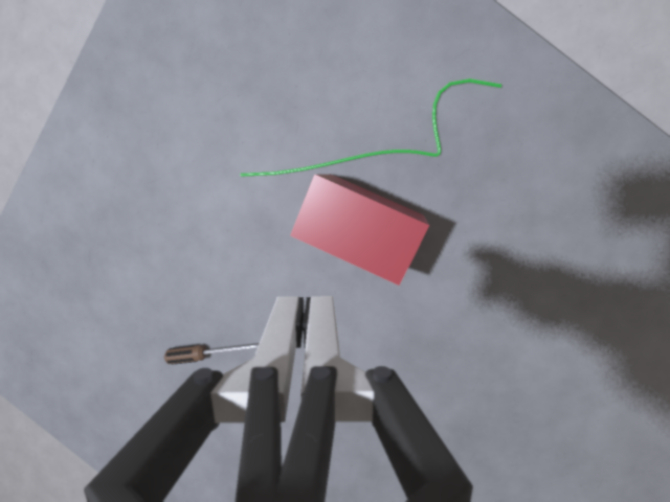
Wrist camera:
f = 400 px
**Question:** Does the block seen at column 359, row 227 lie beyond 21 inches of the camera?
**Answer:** no

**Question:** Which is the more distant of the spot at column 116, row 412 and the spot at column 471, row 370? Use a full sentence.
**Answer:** Of the spot at column 116, row 412 and the spot at column 471, row 370, the one sitting further away is the spot at column 116, row 412.

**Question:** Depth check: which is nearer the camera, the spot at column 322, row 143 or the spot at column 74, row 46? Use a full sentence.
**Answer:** Comparing how far the spot at column 322, row 143 and the spot at column 74, row 46 are from the camera, the nearer is the spot at column 322, row 143.

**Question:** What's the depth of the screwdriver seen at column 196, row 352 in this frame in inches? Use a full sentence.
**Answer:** Looking through the camera, the screwdriver seen at column 196, row 352 is about 16.6 inches away.

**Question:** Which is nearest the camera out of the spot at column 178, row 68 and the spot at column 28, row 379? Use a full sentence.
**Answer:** The spot at column 178, row 68 and the spot at column 28, row 379 differ in depth, and the closer of them is the spot at column 178, row 68.

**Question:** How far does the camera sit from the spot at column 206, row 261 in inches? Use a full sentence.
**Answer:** From the viewpoint of this photo, the spot at column 206, row 261 is 16.4 inches away.

